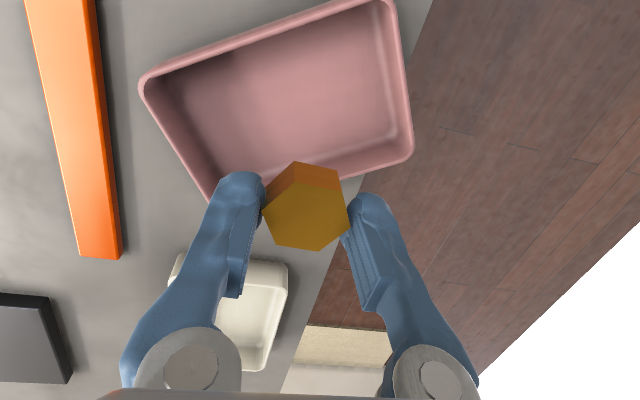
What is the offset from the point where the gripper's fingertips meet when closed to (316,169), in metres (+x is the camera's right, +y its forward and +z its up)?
(0.005, -0.009, 0.014)

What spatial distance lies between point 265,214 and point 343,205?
0.027 m

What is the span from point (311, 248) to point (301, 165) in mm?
31

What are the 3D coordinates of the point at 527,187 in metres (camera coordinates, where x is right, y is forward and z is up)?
(0.778, 1.217, 0.047)

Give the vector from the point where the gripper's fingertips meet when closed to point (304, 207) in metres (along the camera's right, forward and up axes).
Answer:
(0.001, -0.014, 0.001)

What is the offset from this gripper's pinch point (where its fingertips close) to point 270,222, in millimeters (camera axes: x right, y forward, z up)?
(-11, -11, -5)

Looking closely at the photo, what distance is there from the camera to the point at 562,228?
1358 mm

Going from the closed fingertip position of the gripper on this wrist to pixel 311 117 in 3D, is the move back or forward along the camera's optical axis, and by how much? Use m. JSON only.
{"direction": "forward", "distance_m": 0.079}

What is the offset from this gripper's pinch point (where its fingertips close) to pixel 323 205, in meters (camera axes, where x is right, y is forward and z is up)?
(0.007, -0.014, 0.001)

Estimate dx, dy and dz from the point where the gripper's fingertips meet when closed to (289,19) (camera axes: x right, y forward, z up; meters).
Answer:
(-0.008, 0.031, 0.089)

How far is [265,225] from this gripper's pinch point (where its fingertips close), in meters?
0.136

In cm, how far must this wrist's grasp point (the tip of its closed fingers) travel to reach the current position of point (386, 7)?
10.4

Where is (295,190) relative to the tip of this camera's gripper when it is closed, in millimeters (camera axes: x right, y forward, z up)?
(-2, -18, 6)

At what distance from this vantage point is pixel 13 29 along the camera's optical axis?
0.166 m

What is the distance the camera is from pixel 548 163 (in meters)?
1.161

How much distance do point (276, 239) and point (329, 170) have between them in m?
0.031

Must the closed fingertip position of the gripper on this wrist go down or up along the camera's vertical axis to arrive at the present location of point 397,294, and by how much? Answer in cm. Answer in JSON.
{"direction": "down", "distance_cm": 2.3}

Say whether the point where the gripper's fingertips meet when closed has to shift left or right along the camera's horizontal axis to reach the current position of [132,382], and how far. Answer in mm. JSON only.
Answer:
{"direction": "left", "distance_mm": 29}

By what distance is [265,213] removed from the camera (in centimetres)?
10.9

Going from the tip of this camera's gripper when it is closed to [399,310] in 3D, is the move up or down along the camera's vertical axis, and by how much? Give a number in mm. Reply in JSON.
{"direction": "down", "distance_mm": 27}
